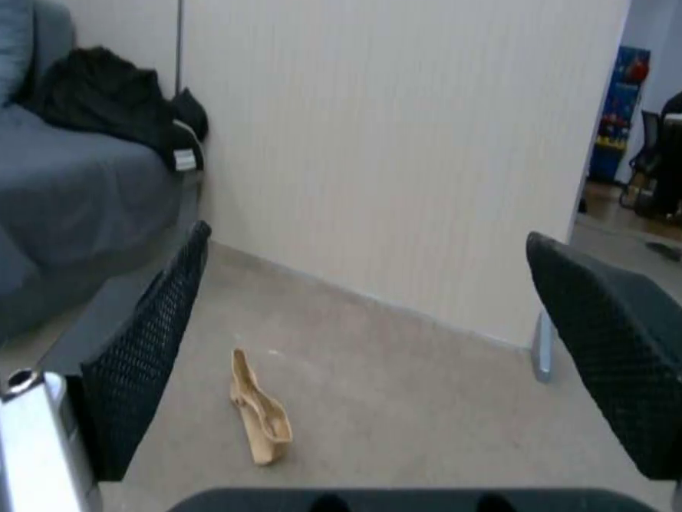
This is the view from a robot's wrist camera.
From the lens, the tan scrap located at (261, 417) is about 694 mm away.
The range from the camera to the surface at (13, 44) is 1171 mm.
The straight-line distance between the surface at (584, 16) and the tan scrap located at (261, 417) is 1103 mm.
The surface at (133, 163) appears at a camera distance of 992 mm.
Relative to the camera, the surface at (584, 16) sits at a depth of 989 mm.
Seen from the camera, the surface at (599, 232) lies at a depth of 3003 mm.
From the viewpoint of this photo, the surface at (330, 155) is 1229 mm away.
The vector from the surface at (133, 163) to the surface at (599, 232) has a length of 3318 mm.
